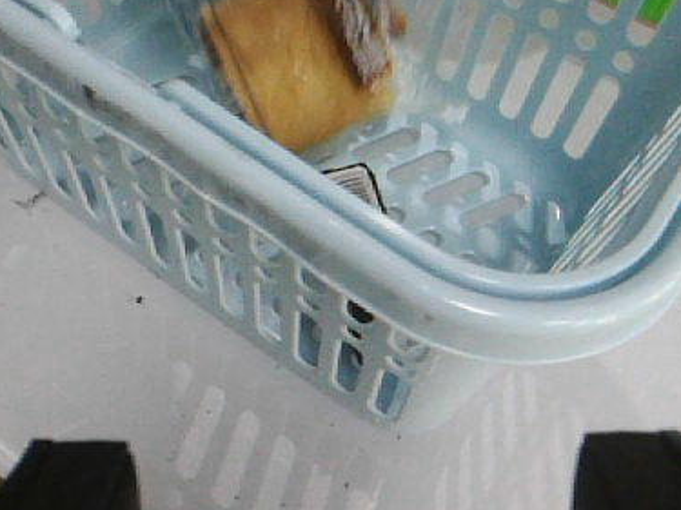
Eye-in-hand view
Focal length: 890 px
How far is the surface at (569,487) from me, looking through this camera?
1. 0.608 m
2. 0.249 m
3. 0.950 m
4. 0.390 m
4. 0.390 m
What's the z-distance of the surface at (500,240) from the camera?
1. 0.440 m
2. 0.633 m
1. 0.440 m
What's the camera depth reading for the surface at (60,40)?
1. 0.636 m
2. 0.391 m
3. 0.241 m
4. 1.033 m
3. 0.241 m
The surface at (320,354) vs the surface at (262,354): is the first one nearer the camera?
1. Yes
2. No
1. Yes
What is the depth value of the surface at (536,147)?
1. 0.453 m
2. 0.767 m
1. 0.453 m
Distance from the surface at (218,371) to the surface at (60,40)?
1. 0.061 m
2. 0.341 m
3. 0.108 m
4. 0.192 m
4. 0.192 m
What's the as-the-crow-flies distance from the surface at (500,240) to the surface at (320,354)?
1. 0.084 m
2. 0.134 m
2. 0.134 m
